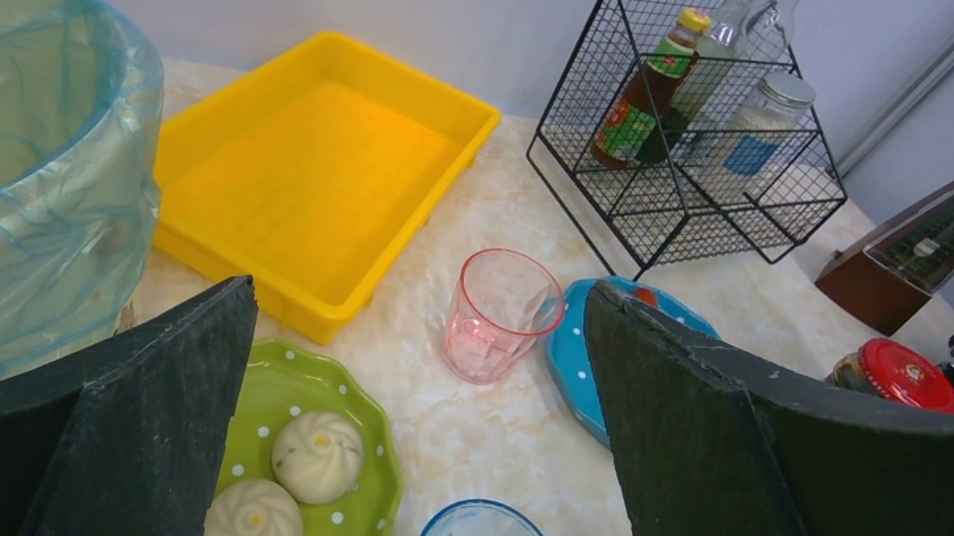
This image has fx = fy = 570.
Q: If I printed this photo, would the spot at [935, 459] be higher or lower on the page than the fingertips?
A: Lower.
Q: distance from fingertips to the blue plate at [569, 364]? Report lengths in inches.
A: 15.2 in.
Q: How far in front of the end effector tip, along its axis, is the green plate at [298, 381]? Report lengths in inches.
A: 3.9 in.
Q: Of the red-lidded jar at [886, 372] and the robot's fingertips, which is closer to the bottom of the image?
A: The red-lidded jar at [886, 372].
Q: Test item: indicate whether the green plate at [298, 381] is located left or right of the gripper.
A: Left.
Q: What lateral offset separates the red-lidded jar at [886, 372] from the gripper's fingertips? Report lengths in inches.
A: Right: 13.3 in.
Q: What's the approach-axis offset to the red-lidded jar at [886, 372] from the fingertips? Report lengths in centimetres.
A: 9.6 cm.
